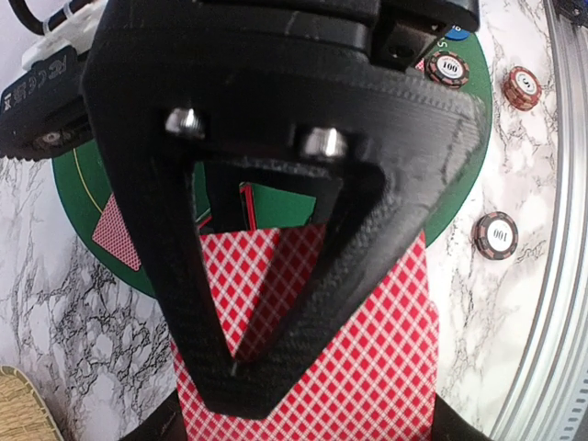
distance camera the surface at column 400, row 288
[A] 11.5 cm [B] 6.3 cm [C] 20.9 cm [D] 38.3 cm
[B]
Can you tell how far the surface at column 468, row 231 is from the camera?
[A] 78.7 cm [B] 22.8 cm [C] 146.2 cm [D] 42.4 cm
[B]
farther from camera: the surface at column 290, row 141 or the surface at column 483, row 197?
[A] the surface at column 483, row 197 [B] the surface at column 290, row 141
[A]
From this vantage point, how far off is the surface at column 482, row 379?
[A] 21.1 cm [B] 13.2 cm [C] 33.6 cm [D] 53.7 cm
[A]
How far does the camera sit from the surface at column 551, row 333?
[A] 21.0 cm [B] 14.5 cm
[A]
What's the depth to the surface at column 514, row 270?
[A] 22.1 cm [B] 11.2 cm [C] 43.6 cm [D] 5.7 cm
[A]
